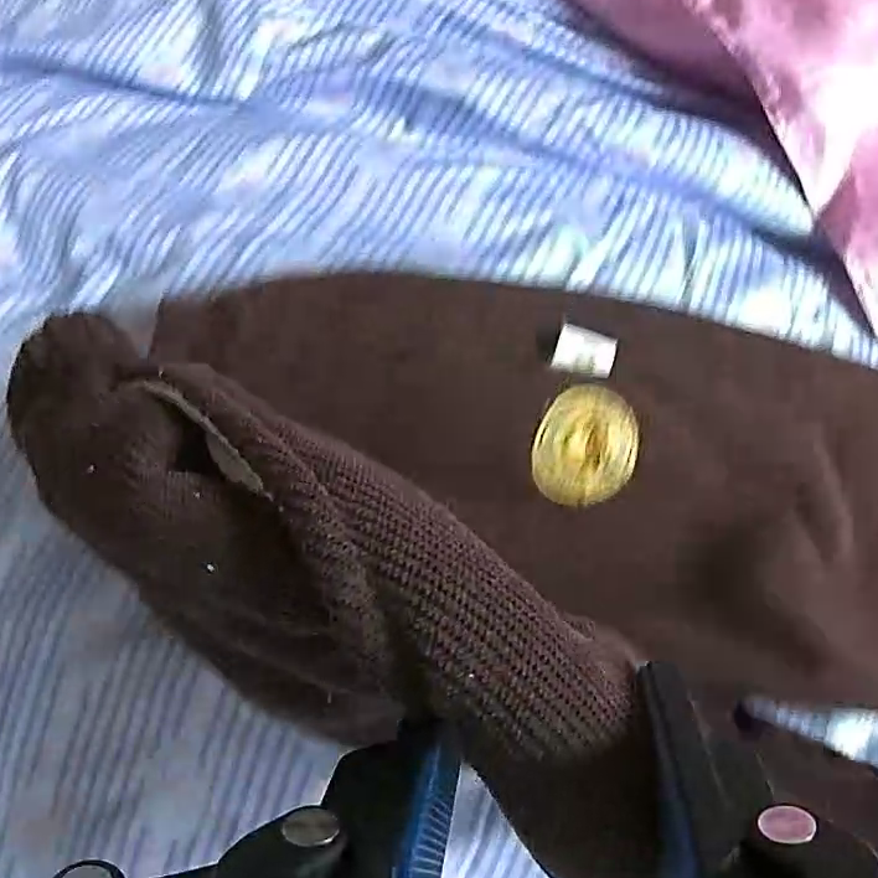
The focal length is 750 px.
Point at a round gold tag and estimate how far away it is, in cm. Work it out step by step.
Position in the image: (587, 440)
Endpoints: (584, 386), (584, 506)
Size in pixels = 506 - 386 = 120 px
Physical size ~ 4.9 cm
Distance = focal length * physical size / size in pixels = 750 * 4.9 / 120 = 30.6 cm
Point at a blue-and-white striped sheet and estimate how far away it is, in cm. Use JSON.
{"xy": [70, 77], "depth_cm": 31.8}
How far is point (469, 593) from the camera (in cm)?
10.0
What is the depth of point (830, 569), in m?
0.33
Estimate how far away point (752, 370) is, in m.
0.34
